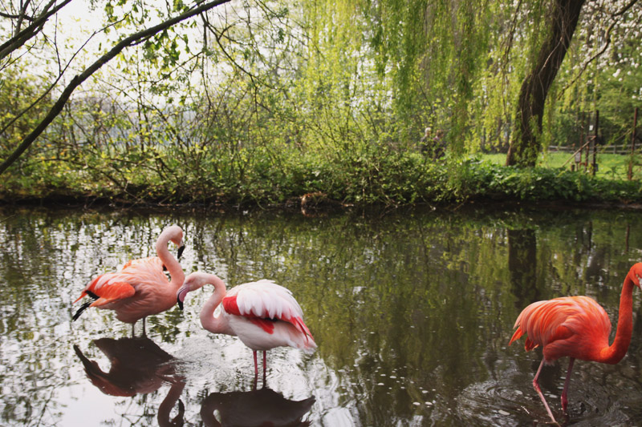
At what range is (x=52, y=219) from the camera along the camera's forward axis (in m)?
9.45

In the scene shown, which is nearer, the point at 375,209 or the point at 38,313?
the point at 38,313

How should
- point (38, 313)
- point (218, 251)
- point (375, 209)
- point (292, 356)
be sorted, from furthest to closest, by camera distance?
point (375, 209) > point (218, 251) > point (38, 313) > point (292, 356)

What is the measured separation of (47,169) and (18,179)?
721mm

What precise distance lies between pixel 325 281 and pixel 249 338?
7.20 ft

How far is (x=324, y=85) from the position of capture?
11.0 meters

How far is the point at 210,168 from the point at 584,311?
9.19 meters

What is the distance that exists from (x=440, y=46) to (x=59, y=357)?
3925 mm

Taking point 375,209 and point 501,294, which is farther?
point 375,209

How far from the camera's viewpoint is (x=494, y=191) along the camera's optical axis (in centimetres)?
1168

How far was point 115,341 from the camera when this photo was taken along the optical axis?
3789mm

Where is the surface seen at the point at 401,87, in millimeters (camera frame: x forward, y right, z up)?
(4488, 713, 1113)

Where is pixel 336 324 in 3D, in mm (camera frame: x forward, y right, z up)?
(4055, 125, -884)

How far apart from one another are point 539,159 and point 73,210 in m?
10.8

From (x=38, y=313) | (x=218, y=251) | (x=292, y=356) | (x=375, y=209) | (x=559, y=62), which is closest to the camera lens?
(x=292, y=356)

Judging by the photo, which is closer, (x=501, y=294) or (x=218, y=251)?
(x=501, y=294)

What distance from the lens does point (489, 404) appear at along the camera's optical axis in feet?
9.32

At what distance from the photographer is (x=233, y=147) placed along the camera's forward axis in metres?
9.65

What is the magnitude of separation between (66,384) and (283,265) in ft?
10.1

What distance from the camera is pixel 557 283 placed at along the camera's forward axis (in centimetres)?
516

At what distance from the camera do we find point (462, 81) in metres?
4.39

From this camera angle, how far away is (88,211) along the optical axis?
10758mm

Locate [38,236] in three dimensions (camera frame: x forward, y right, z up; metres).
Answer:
(7.62, -4.25, -0.35)
